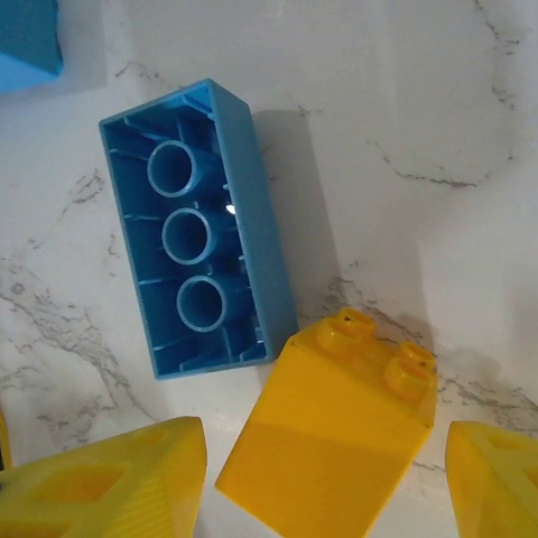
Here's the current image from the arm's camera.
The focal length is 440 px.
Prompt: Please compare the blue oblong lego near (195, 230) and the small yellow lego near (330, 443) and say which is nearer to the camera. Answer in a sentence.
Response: Of the two, the blue oblong lego near (195, 230) and the small yellow lego near (330, 443), the one nearest the camera is the small yellow lego.

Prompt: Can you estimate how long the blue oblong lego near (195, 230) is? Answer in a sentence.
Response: At its longest, the blue oblong lego near (195, 230) measures roughly 2.5 inches.

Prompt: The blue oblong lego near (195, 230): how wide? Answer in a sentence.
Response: A gripper closing on the blue oblong lego near (195, 230) needs an opening of about 1.4 inches.

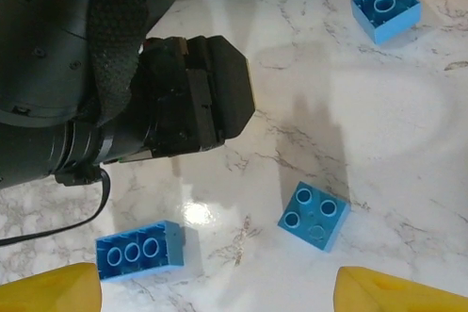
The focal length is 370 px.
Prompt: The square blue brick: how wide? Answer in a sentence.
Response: A gripper closing on the square blue brick needs an opening of about 1.3 inches.

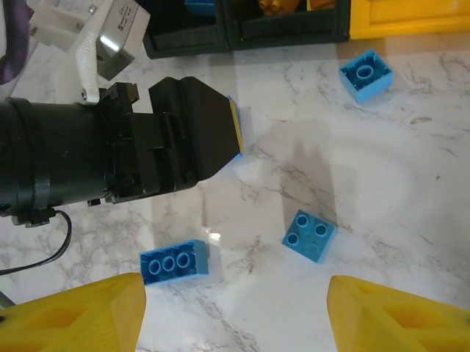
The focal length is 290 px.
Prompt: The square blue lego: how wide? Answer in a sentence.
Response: A gripper closing on the square blue lego needs an opening of about 1.3 inches.

